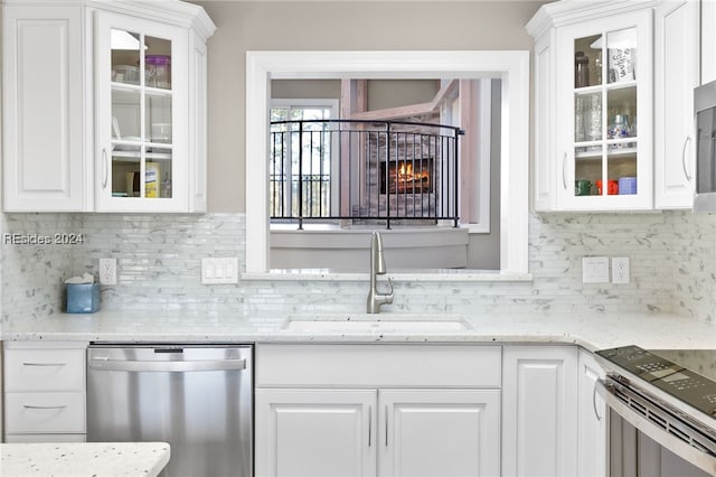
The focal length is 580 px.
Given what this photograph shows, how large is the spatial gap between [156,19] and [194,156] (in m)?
0.59

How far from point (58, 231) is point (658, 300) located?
2.85m

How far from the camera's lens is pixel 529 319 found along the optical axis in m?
2.56

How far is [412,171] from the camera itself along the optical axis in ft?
21.7

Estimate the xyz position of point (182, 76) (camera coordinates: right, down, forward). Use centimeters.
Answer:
(-77, -71, 253)

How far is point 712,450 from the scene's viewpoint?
51.7 inches

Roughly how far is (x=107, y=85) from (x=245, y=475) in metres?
1.67

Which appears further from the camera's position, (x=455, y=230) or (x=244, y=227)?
(x=455, y=230)

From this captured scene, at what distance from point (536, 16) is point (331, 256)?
2848 mm

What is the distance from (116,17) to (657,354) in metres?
2.42

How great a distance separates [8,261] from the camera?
2.38 meters

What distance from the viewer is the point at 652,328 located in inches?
92.3

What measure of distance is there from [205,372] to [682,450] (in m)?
1.60

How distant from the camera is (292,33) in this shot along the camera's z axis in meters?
2.78

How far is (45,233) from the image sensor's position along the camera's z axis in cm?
260

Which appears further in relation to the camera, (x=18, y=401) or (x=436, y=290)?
(x=436, y=290)

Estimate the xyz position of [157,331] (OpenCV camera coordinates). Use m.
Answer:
(-0.79, 0.37, 2.26)

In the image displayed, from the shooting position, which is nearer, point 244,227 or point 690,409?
point 690,409

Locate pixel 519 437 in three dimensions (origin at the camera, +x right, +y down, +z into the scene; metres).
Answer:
(0.63, 0.77, 2.23)

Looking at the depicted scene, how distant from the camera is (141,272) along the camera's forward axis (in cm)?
279

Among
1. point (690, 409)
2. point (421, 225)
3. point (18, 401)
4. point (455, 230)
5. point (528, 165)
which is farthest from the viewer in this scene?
point (421, 225)

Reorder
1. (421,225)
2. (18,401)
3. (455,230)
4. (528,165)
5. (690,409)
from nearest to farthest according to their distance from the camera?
(690,409) → (18,401) → (528,165) → (455,230) → (421,225)

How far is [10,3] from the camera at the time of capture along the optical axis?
2.36 meters
